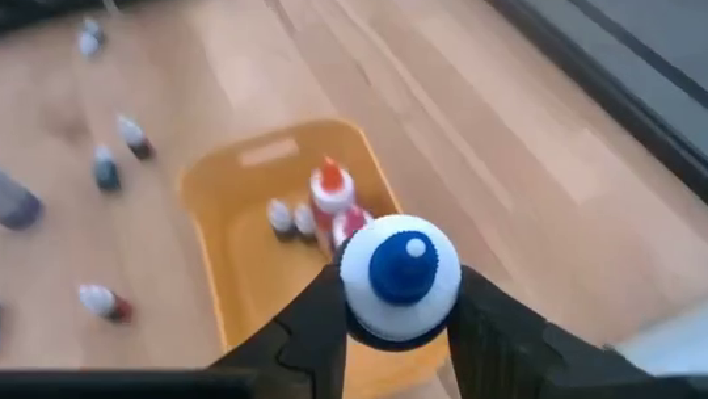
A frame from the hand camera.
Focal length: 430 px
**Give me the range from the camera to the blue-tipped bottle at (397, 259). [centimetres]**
8.5

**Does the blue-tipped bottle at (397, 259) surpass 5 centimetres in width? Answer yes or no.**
no

